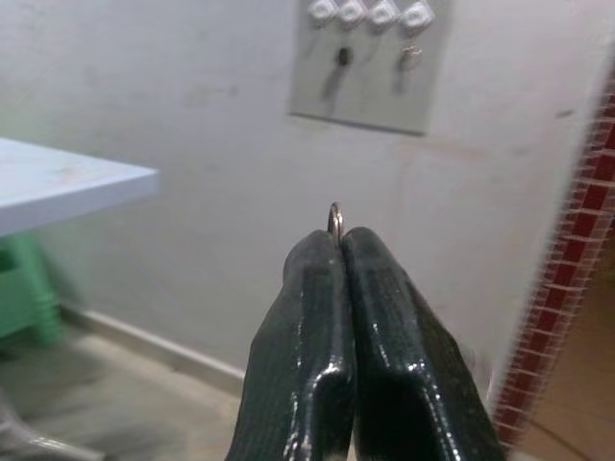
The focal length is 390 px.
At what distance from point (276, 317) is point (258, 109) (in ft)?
2.762

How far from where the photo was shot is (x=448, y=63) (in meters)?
0.691

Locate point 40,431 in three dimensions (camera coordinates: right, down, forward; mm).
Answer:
(-634, 478, 925)

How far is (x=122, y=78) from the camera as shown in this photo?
0.933 metres

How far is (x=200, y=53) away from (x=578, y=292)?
91.4 centimetres

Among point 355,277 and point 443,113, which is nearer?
point 355,277

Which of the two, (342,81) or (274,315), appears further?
(342,81)

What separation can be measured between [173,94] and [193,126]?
8.7cm

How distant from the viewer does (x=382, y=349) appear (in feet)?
0.196

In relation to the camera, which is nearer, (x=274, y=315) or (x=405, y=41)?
(x=274, y=315)

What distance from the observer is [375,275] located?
71 mm

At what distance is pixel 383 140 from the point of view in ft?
2.549

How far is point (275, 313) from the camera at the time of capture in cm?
6.7

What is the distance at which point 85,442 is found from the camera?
90.8 cm

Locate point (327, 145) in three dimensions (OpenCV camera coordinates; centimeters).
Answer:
(4.0, -17.8, 82.4)

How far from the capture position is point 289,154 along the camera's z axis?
85.8 cm

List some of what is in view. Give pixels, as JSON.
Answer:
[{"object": "small metal key ring", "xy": [335, 219]}]

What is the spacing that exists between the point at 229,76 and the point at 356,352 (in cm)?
88.9
